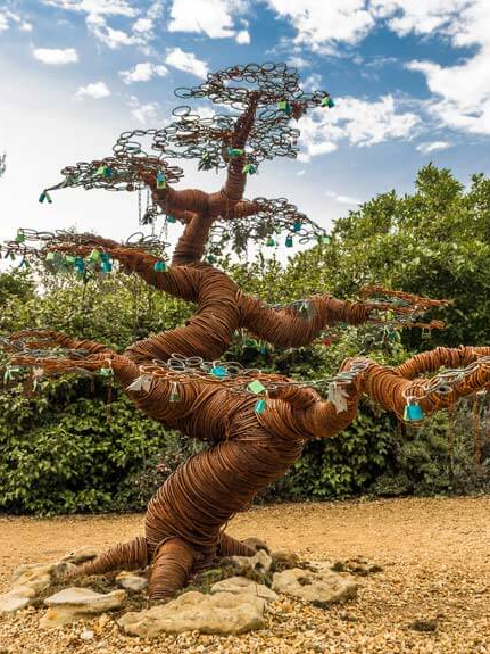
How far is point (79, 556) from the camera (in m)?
3.70
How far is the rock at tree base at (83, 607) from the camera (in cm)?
292.8
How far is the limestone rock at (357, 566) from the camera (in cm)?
378.9
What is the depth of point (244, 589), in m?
3.04
